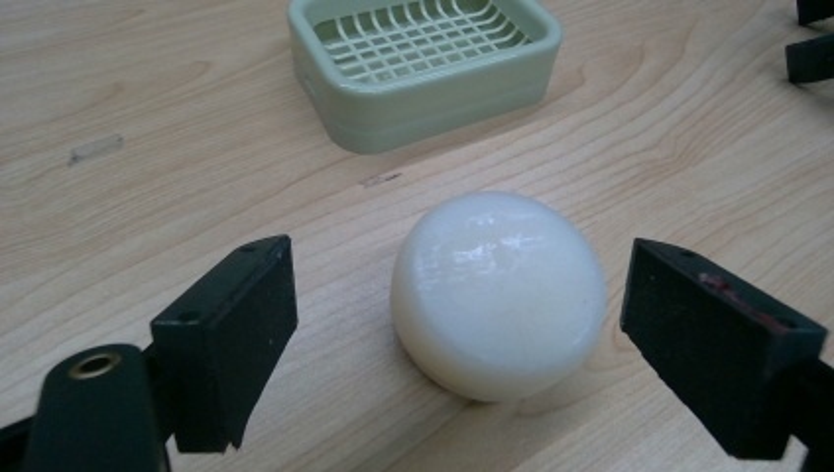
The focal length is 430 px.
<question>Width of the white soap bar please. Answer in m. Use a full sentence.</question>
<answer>To grasp the white soap bar, the gripper must open about 0.064 meters.</answer>
